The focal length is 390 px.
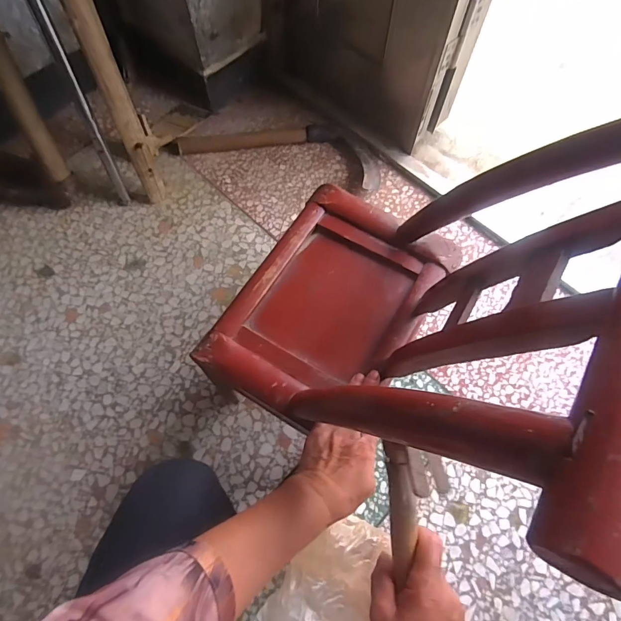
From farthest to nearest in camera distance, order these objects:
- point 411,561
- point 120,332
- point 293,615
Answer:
point 120,332 → point 293,615 → point 411,561

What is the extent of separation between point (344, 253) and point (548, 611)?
628 mm

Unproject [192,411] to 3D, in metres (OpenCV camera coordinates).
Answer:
(-0.215, 0.184, 0.714)

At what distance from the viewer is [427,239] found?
58.4 centimetres

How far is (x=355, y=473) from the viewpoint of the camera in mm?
410

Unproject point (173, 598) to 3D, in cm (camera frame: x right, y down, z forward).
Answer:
(-9.7, 20.3, 27.6)

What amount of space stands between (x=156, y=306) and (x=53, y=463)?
1.063 feet

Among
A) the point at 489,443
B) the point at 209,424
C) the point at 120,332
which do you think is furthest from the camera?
the point at 120,332

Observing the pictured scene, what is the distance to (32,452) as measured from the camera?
684mm

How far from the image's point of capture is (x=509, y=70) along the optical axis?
1123 mm

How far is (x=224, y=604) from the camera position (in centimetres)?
29.7

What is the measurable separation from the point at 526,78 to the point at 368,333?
3.254ft

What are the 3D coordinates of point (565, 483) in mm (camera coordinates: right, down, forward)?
(111, 75, 170)

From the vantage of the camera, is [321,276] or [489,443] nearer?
[489,443]

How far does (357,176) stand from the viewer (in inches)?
36.63

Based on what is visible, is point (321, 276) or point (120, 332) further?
point (120, 332)

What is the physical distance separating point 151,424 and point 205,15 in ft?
2.815

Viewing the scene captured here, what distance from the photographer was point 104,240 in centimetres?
86.8

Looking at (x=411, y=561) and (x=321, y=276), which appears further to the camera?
(x=321, y=276)

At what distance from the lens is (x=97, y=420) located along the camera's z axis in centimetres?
70.6

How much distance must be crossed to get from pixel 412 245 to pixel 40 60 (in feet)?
3.461

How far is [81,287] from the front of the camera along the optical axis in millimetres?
818

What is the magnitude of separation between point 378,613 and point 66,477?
0.581 metres
